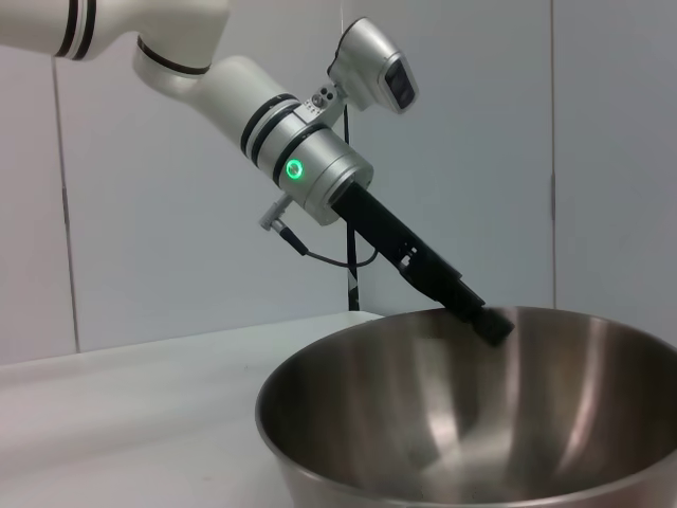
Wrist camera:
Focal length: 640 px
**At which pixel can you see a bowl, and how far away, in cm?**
(467, 422), 45.2 centimetres

